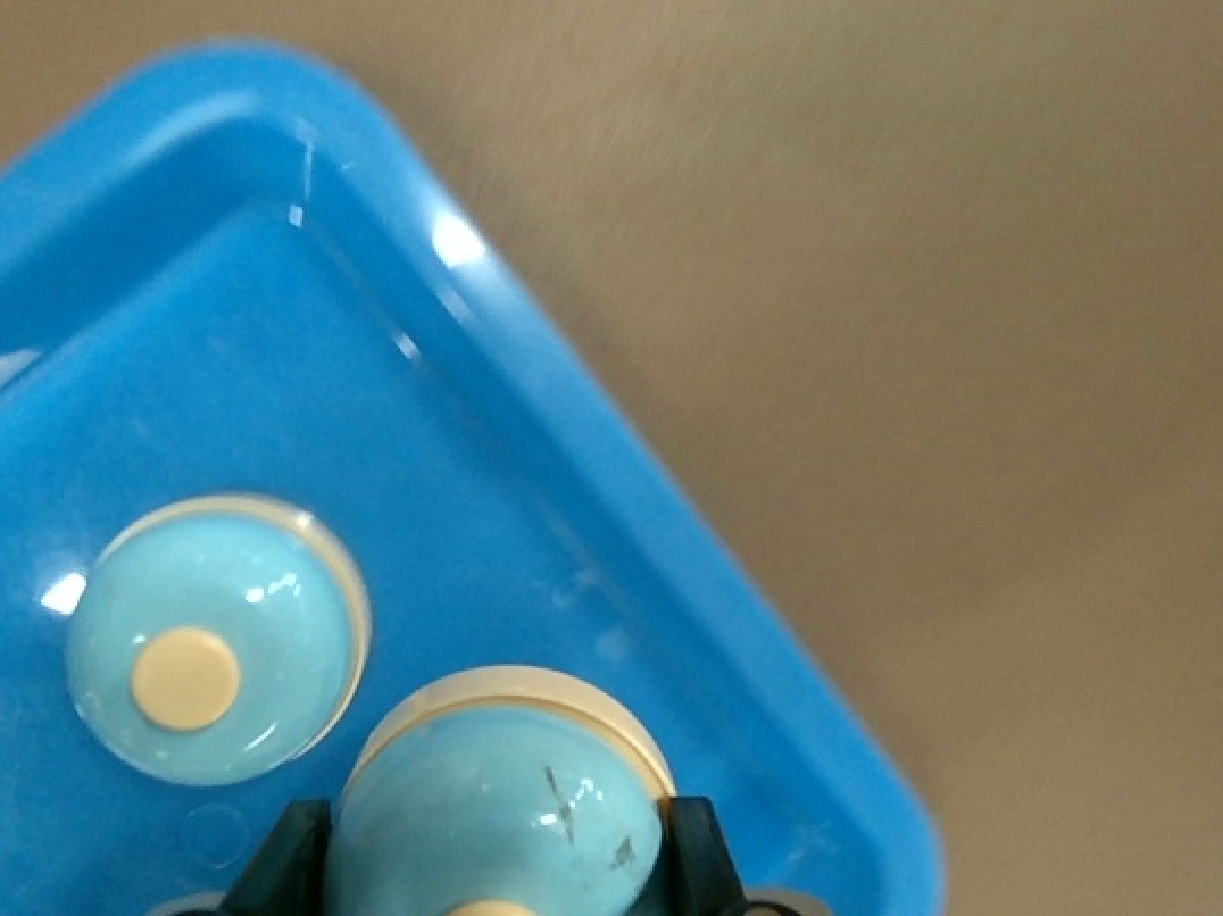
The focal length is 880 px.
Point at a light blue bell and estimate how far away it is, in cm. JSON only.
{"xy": [496, 873], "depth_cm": 12.6}
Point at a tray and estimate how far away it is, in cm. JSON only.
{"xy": [735, 626], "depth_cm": 19.6}
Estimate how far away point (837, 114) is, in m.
0.218
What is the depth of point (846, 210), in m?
0.221
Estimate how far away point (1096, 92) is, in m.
0.227
